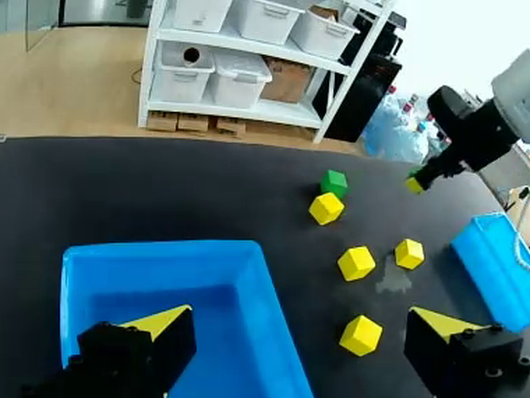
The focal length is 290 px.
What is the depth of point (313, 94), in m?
1.876
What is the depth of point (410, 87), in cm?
245.9
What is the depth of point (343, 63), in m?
1.545
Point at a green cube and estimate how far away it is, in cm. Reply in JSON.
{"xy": [334, 183], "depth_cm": 43.0}
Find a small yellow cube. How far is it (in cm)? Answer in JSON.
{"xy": [356, 264], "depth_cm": 34.1}
